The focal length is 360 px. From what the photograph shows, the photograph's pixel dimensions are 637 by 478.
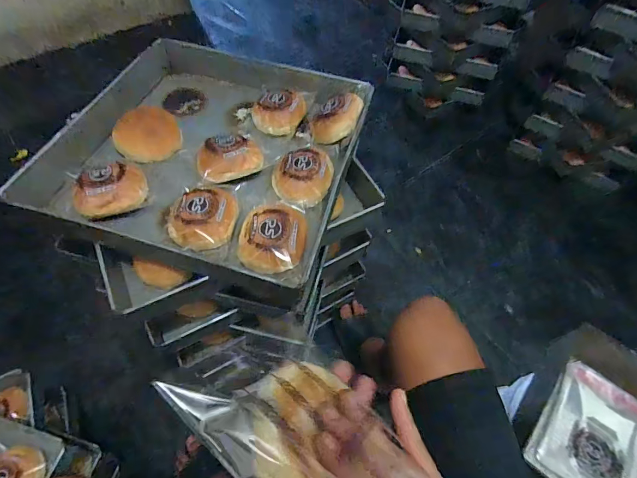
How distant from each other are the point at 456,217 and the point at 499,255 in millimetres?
182

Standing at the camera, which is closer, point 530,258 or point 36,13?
point 530,258

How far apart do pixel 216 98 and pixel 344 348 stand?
0.662m

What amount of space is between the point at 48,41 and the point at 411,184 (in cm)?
179.0

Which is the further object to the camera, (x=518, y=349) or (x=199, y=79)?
(x=518, y=349)

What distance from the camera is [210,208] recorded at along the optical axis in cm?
48.9

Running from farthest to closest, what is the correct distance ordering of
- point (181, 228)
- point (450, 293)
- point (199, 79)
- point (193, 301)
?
point (450, 293) → point (199, 79) → point (193, 301) → point (181, 228)

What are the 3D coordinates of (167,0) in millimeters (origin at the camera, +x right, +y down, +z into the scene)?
(-770, -1219, 1857)

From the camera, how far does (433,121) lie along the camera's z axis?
5.258 feet

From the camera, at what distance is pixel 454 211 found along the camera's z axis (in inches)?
49.10

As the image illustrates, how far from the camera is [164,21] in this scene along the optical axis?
189.0 centimetres

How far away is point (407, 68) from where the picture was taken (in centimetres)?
153.1

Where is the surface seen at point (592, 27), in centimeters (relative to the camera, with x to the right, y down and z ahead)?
(85.4, -66.2, 113.5)

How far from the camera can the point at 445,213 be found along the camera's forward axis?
4.129ft

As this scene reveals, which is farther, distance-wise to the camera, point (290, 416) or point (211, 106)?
point (211, 106)

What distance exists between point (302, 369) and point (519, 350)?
3.176ft

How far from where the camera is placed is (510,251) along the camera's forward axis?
3.730 ft

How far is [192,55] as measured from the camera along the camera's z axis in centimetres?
70.4

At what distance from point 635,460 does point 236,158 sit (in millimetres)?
779

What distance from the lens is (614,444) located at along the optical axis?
1.919ft

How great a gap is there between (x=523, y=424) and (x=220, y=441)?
1.953ft

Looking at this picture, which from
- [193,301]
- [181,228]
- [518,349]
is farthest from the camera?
[518,349]

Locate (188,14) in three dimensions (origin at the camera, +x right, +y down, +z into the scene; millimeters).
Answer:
(-692, -1199, 1942)
